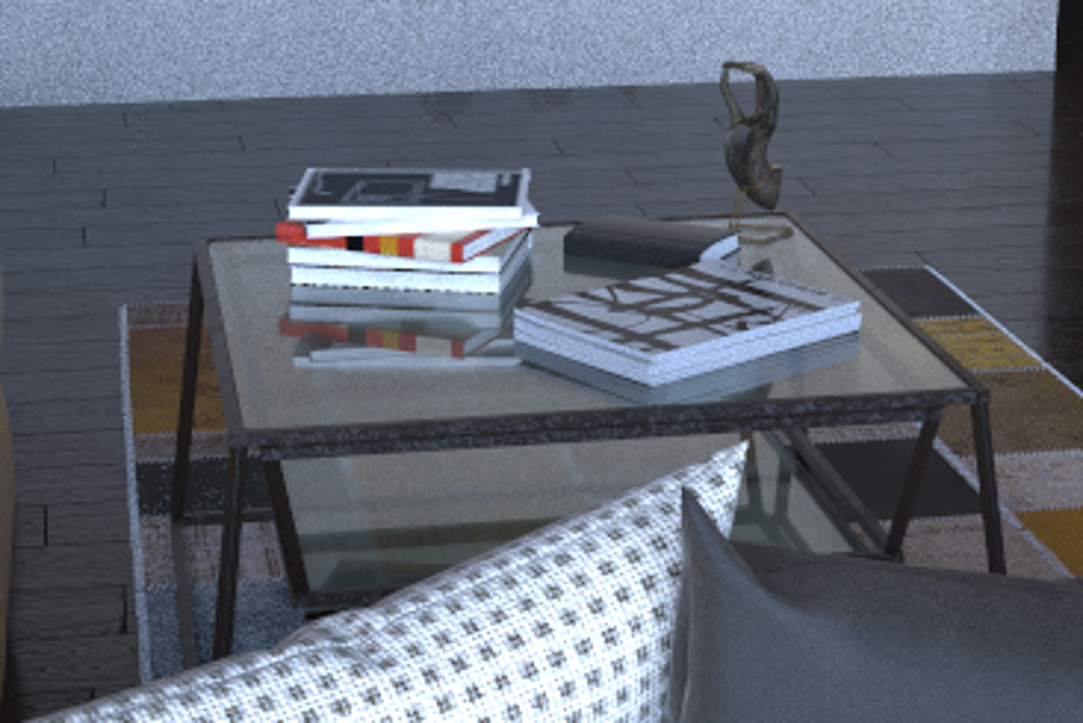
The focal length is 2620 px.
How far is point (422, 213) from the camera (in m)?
3.05
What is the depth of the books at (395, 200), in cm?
305.7
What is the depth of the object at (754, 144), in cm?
320.4
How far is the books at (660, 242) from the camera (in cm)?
314.8
